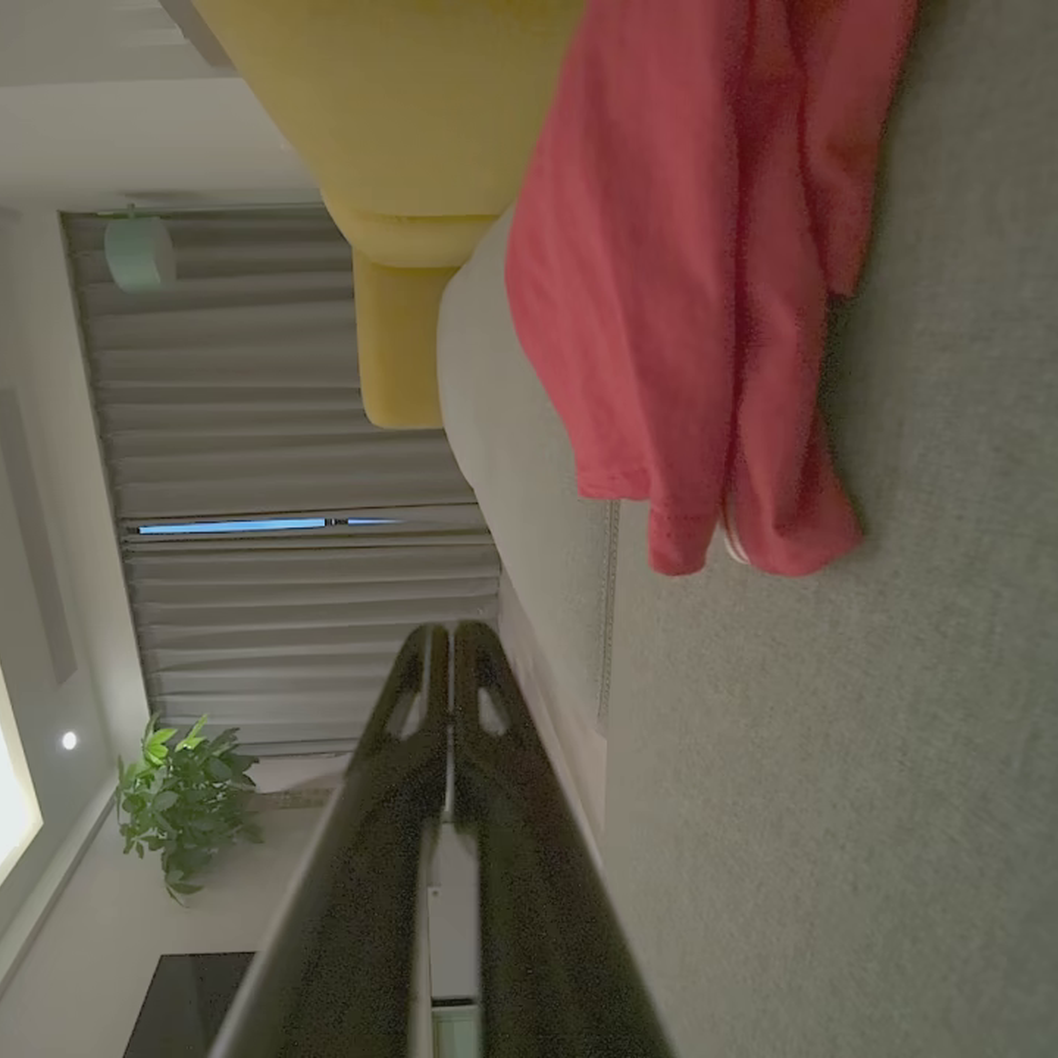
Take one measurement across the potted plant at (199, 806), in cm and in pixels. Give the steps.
Physical span ≈ 60.9 cm
Endpoints: (117, 816), (247, 801)
Span in the image = √((247 − 117)² + (816 − 801)²) = 131 px
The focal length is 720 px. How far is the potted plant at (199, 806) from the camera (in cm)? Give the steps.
Distance = focal length × physical span ÷ span in the image = 720 × 60.9 ÷ 131 = 334.7 cm
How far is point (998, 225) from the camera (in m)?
0.134
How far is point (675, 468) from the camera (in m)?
0.193
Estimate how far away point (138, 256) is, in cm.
285.6
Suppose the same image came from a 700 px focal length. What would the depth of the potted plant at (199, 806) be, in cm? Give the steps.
Distance = focal length × physical span ÷ span in the image = 700 × 60.9 ÷ 131 = 325.4 cm
